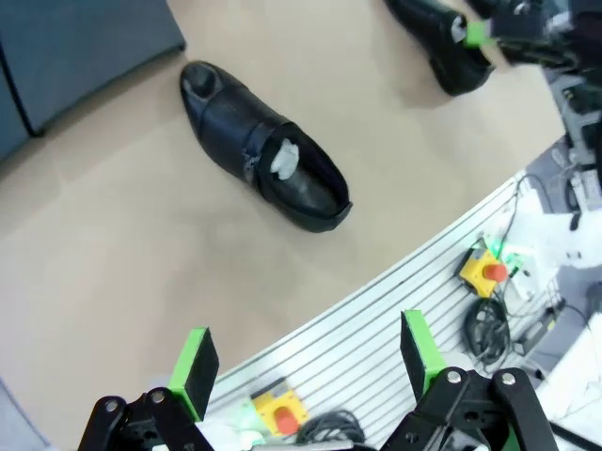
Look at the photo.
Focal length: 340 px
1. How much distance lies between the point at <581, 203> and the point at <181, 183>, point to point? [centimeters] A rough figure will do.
roughly 275 cm
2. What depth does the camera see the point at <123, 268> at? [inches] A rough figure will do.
Roughly 15 in from the viewpoint.
